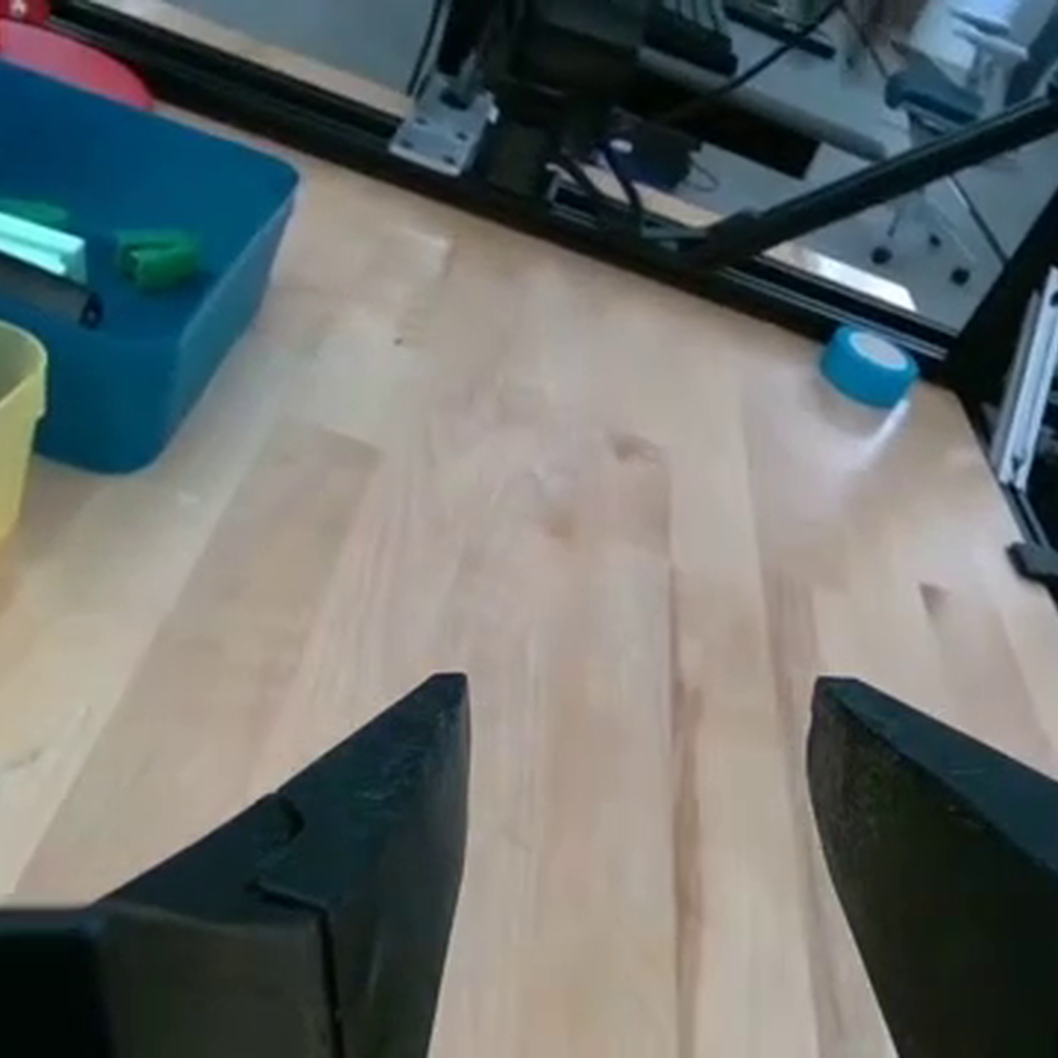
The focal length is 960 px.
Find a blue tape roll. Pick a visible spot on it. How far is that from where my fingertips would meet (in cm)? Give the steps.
Where the fingertips would meet: at (634, 706), depth ~ 11.0 cm
Blue tape roll: at (868, 368), depth ~ 62.4 cm
Forward = object depth - fingertip depth = 62.4 - 11.0 = 51.4 cm
Right of the fingertips ~ 20.2 cm
Down from the fingertips ~ -13.1 cm
Distance = sqrt(forward**2 + right**2 + down**2) = sqrt(51.4**2 + 20.2**2 + (-13.1)**2) = 56.8 cm
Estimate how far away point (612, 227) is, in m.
0.66
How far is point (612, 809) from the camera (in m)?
0.33
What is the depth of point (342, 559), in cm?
37.1
